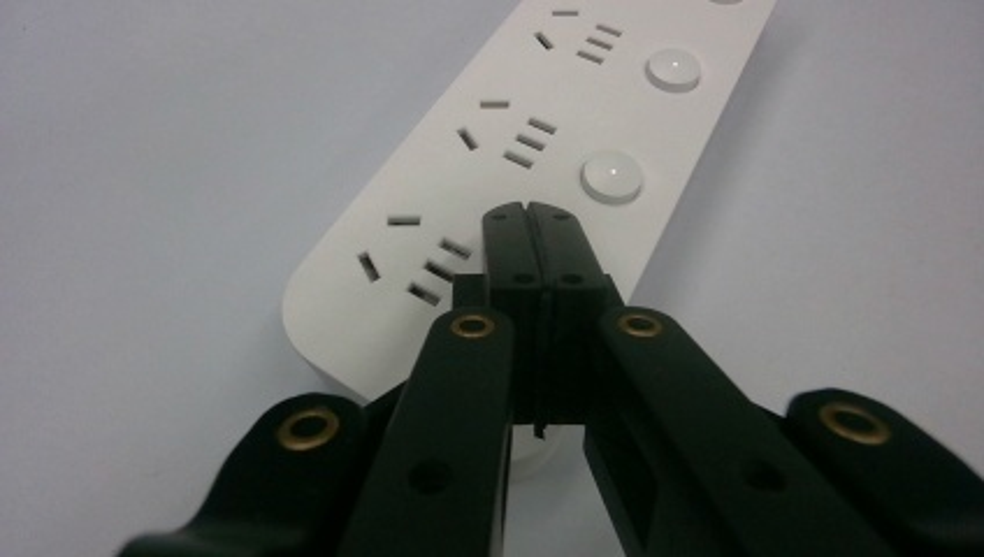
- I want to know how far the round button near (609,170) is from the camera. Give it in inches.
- 4.9 in.
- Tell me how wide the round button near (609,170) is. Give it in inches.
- 0.6 in.
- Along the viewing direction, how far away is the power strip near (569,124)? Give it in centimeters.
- 13.4 cm.
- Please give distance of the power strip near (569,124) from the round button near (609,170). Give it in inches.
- 0.7 in.
